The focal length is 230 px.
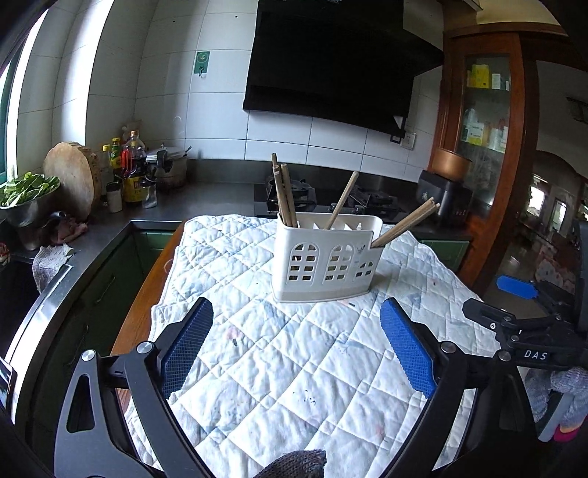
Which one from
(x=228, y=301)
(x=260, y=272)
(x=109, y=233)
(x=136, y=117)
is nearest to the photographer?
(x=228, y=301)

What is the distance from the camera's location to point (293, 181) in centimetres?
105.4

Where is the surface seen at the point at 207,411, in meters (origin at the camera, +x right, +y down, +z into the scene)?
(-0.103, 0.200, 0.189)

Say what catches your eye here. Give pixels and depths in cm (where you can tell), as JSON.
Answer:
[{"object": "quilted white cloth", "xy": [294, 353], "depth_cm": 29.0}, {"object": "round wooden board", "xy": [72, 178]}, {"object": "white plastic utensil holder", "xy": [325, 259], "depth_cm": 35.5}, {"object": "wooden cabinet", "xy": [485, 129]}]

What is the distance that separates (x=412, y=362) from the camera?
0.07 m

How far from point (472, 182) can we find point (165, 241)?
1.58m

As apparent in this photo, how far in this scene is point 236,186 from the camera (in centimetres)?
106.2

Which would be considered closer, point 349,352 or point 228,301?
point 349,352

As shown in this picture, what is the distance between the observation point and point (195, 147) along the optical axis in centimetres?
102.1

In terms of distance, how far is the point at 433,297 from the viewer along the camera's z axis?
43.1cm

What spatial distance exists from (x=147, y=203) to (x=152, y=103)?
61.0 centimetres

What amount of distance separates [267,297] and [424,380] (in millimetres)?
348

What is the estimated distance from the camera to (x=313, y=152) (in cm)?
115.8

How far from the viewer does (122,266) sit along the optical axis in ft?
1.82

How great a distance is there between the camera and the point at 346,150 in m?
1.18

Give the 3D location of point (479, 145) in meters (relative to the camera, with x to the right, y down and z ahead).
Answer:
(1.072, -0.542, 0.925)

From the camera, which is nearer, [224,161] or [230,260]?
[230,260]

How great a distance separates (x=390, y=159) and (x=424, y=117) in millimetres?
399
